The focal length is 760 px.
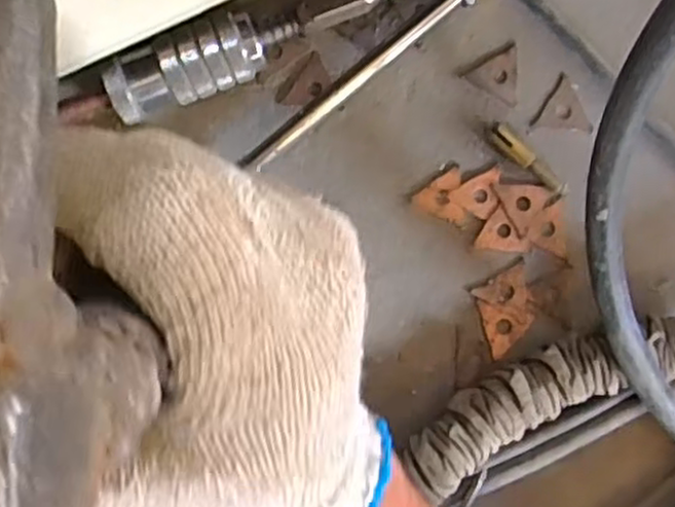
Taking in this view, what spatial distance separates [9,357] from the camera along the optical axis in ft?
0.313

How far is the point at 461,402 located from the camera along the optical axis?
1.628ft

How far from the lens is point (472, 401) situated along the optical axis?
0.492m

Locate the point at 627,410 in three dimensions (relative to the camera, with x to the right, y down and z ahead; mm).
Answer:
(191, 103, 500)

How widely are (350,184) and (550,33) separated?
0.171 m

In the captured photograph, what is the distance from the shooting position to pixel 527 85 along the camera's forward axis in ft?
1.668

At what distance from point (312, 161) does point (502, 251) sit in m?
0.141

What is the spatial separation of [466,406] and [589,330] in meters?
0.097

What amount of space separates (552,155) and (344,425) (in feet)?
1.199

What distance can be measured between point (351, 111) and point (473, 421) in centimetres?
21.5

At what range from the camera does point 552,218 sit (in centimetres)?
50.9

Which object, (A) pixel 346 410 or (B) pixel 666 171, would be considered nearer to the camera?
(A) pixel 346 410

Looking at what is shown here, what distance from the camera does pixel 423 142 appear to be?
0.509 m

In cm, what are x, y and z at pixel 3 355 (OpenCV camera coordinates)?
(-4.0, 1.2, 9.5)

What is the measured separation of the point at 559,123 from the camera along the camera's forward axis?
509mm

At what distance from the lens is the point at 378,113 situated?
0.509 m

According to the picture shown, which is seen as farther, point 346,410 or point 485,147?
point 485,147

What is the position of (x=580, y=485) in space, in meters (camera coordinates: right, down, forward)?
(0.164, 0.155, 0.516)

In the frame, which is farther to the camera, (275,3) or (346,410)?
(275,3)

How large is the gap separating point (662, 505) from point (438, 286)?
0.211 meters

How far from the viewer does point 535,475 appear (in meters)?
0.512
